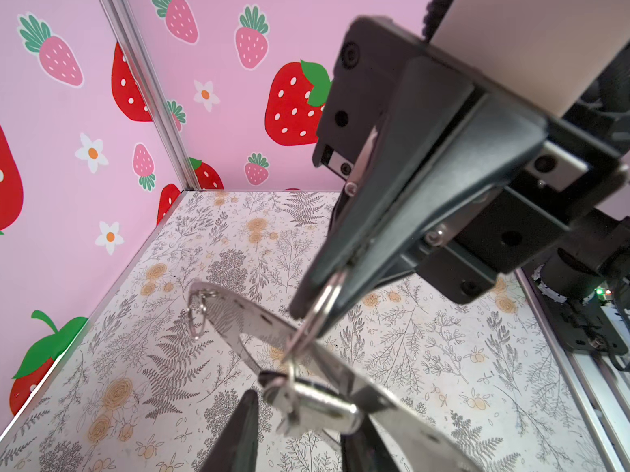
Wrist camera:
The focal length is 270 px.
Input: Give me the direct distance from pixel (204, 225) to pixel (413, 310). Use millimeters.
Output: That's roughly 462 mm.
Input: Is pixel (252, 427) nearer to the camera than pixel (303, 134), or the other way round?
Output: Pixel (252, 427) sits closer.
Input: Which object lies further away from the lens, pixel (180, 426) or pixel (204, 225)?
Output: Pixel (204, 225) is further.
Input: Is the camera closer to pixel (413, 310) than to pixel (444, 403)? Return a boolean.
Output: false
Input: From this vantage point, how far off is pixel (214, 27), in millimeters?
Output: 534 mm from the camera.
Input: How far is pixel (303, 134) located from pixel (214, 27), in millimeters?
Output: I get 256 mm.
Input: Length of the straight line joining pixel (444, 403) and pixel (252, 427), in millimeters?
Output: My estimate is 350 mm.
